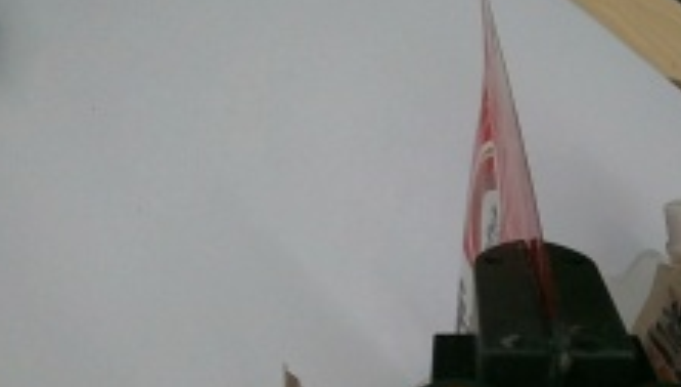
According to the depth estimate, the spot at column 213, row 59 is 522 mm from the camera.
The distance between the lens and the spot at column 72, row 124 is 506 mm.
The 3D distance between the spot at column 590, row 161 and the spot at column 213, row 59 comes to 283 mm.
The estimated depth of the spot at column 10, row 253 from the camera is 455 mm.
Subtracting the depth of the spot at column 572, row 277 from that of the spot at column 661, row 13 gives 417 mm.
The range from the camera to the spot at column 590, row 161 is 423 mm.
